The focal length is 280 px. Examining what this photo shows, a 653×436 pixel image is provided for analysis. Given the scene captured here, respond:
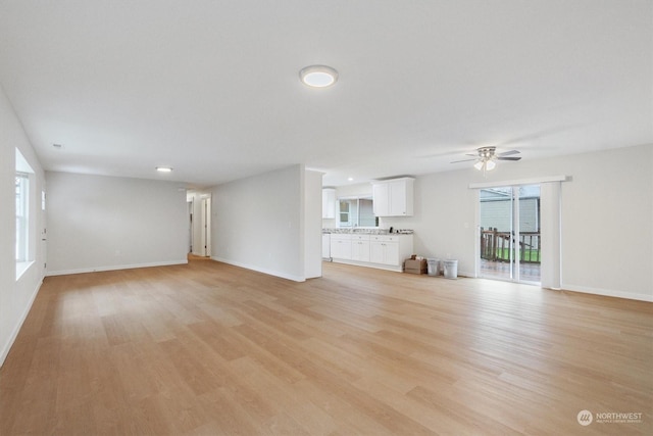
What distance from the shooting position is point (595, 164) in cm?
480

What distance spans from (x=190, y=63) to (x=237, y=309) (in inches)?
120

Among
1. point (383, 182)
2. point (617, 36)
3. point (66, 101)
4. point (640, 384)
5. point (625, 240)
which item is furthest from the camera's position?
point (383, 182)

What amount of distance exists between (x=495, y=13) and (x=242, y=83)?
1.86m

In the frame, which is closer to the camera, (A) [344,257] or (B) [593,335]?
(B) [593,335]

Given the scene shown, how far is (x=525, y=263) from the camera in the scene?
5.79 meters

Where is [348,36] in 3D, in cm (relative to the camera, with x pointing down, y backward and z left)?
(-114, -179, -14)

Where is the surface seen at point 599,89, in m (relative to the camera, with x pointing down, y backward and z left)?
(-1.14, -2.52, -2.42)

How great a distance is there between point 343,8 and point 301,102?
129cm

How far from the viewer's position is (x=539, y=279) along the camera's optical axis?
5.61 metres

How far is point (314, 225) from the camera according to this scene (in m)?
6.20

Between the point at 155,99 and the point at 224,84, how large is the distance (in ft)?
2.66

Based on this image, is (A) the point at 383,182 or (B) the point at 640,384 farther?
(A) the point at 383,182

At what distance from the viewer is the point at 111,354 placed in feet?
8.63

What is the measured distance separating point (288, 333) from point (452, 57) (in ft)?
9.73

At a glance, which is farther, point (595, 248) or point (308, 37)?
point (595, 248)

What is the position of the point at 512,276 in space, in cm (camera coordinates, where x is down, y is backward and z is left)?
(119, -584, -382)

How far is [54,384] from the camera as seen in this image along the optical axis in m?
2.15

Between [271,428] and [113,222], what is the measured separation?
25.2 ft

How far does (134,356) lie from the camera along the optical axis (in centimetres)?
259

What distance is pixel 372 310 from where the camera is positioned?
392 cm

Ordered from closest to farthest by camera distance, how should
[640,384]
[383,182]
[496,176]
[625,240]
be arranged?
[640,384]
[625,240]
[496,176]
[383,182]

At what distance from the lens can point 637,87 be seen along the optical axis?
2479 millimetres
